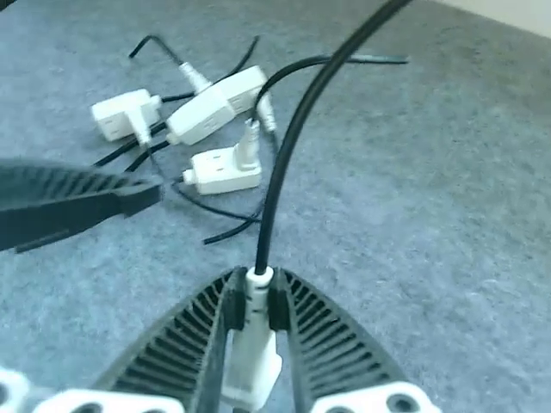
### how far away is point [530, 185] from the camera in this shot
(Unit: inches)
Approximately 11.2 in.

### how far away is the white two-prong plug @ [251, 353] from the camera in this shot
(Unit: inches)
Approximately 5.1 in.

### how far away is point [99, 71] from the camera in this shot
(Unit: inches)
Approximately 15.7 in.

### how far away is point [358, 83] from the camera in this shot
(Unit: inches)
Approximately 14.0 in.

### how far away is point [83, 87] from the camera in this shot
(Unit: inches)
Approximately 15.3 in.

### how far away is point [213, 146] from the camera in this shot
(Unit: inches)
Approximately 13.1 in.

